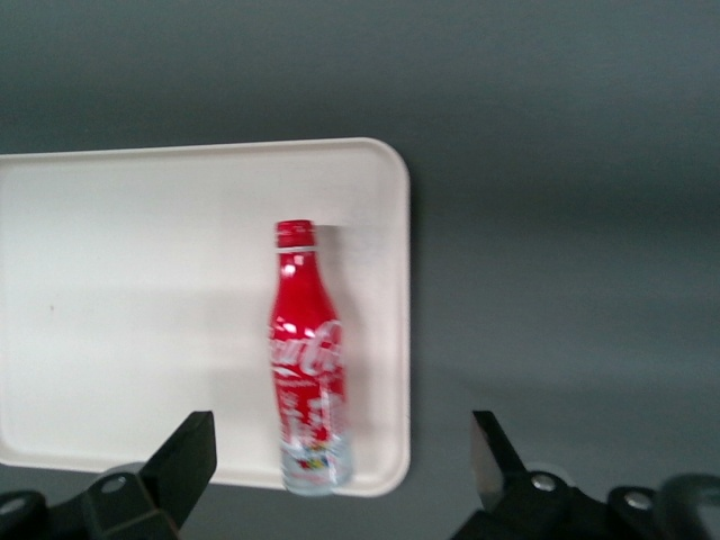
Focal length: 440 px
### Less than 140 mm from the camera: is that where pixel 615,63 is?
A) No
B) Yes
A

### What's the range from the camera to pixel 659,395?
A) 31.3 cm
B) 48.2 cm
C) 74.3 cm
A

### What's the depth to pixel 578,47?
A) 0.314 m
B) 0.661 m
A

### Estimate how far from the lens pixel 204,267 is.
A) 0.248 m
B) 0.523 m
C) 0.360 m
C

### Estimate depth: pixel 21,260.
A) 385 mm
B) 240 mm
A

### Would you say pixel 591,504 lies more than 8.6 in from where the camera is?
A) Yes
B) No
B

